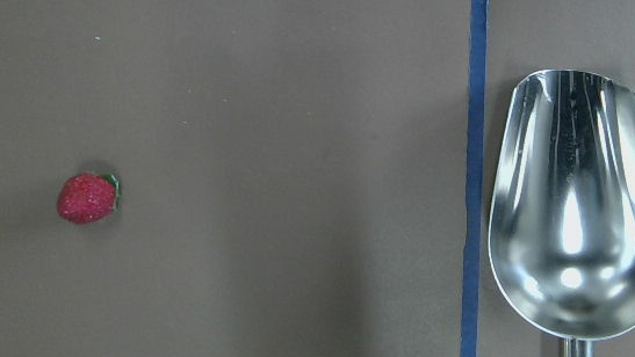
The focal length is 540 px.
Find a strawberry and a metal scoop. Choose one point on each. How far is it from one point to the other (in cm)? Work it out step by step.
Strawberry: pixel (88, 197), depth ≈ 32.6 cm
Metal scoop: pixel (578, 243), depth ≈ 30.9 cm
Offset across the image ≈ 29.2 cm
Depth offset = 32.6 - 30.9 = 1.7 cm
Total distance = √(offset across the image² + depth offset²) = √(29.2² + 1.7²) = 29.2 cm
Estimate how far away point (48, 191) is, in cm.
35.1
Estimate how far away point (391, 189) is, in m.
0.339
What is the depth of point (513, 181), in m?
0.318
